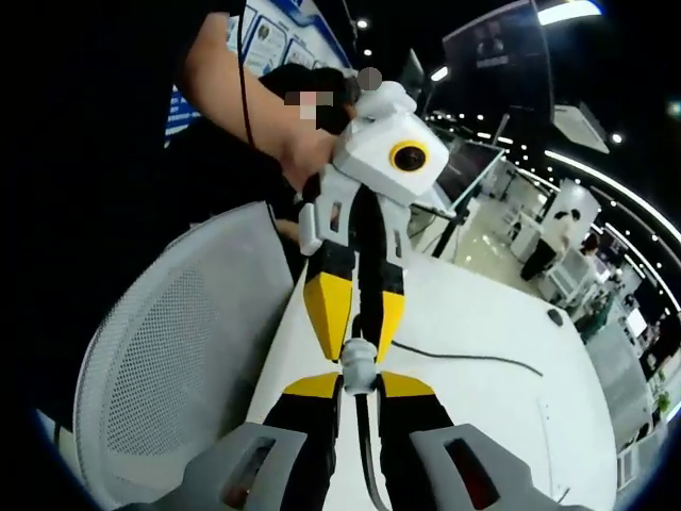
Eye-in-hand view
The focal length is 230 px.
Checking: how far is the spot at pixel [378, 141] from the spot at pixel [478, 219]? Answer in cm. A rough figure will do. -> 495 centimetres.
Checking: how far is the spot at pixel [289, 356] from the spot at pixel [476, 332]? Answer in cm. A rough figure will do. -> 41 centimetres.
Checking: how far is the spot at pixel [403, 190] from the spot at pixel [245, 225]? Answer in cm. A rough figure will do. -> 23 centimetres.
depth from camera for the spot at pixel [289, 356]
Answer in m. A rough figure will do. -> 0.30 metres.
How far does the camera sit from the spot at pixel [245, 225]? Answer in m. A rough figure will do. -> 0.29 metres.
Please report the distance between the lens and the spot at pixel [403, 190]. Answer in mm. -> 163 millimetres.
